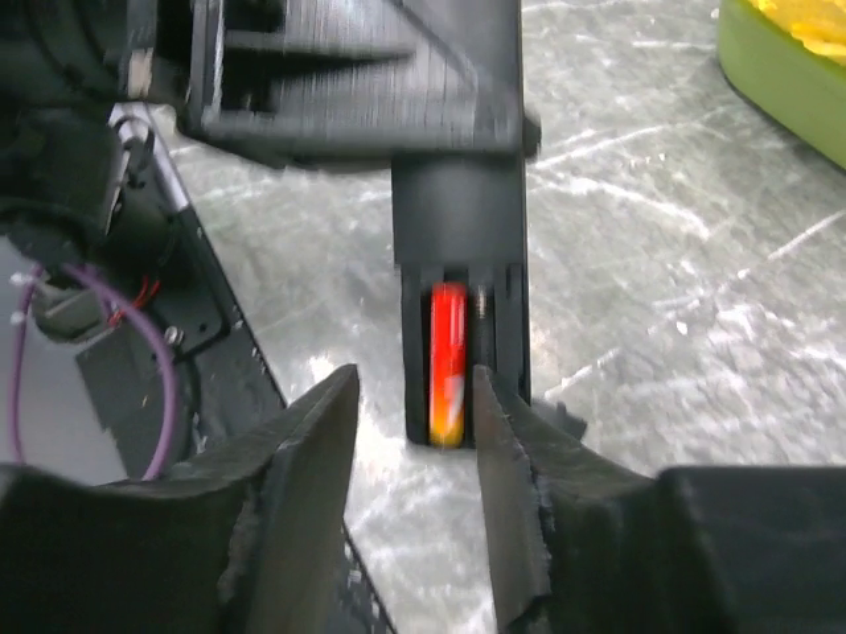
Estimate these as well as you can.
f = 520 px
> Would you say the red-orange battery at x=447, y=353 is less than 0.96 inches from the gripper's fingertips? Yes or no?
yes
